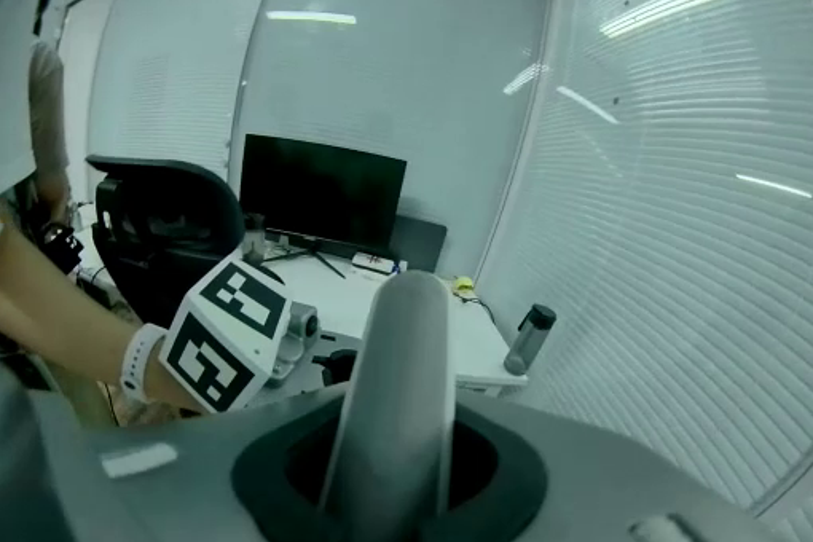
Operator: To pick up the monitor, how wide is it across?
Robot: 32.8cm
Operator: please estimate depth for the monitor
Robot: 80.7cm
